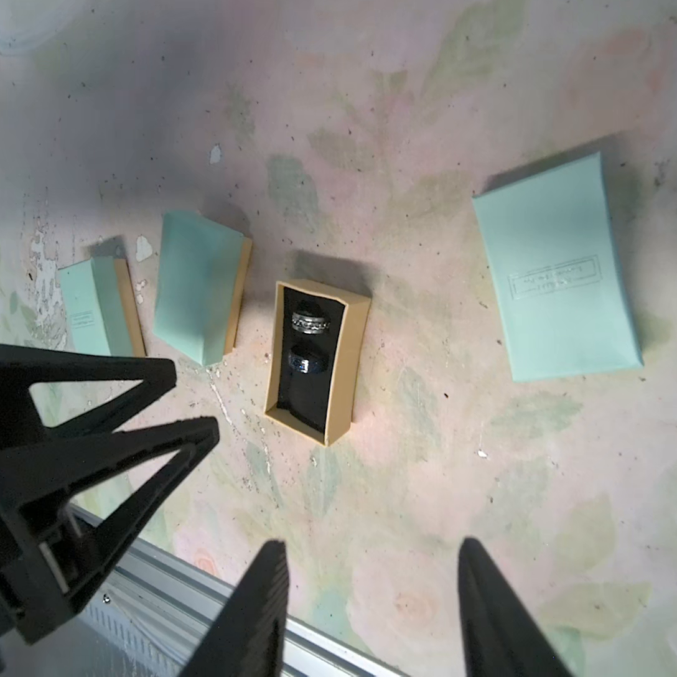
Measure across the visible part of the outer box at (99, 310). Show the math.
Real span ~ 5.5 cm
Edge pixels: (65, 318), (134, 303)
Span in pixels = sqrt((134 - 65)**2 + (318 - 303)**2) = 71 px
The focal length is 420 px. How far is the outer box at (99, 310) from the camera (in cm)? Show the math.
Distance = focal length * real span / span in pixels = 420 * 5.5 / 71 = 32.5 cm
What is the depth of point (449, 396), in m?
0.222
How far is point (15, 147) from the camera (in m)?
0.390
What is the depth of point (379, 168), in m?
0.222
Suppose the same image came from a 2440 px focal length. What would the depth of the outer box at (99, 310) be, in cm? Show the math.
Distance = focal length * real span / span in pixels = 2440 * 5.5 / 71 = 189.0 cm
